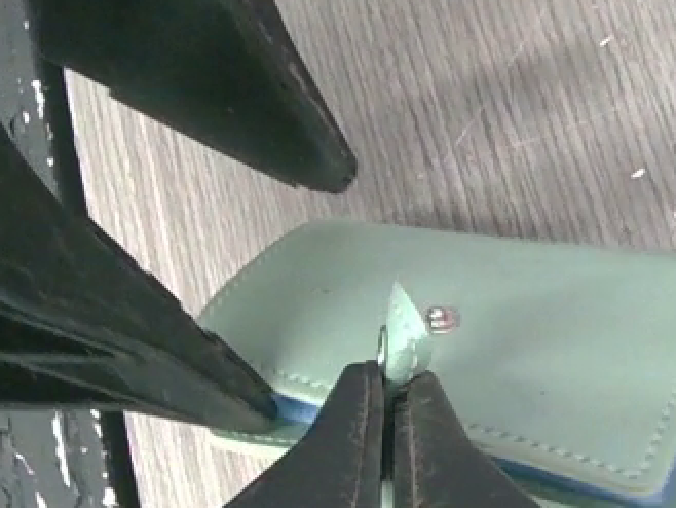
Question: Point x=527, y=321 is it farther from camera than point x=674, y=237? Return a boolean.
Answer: false

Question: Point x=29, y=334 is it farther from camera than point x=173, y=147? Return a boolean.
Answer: false

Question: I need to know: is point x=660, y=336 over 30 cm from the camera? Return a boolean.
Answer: false

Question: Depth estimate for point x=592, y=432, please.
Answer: 14.8 cm

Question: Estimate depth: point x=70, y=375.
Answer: 16.5 cm

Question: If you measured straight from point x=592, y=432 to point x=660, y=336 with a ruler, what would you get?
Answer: 2.9 cm

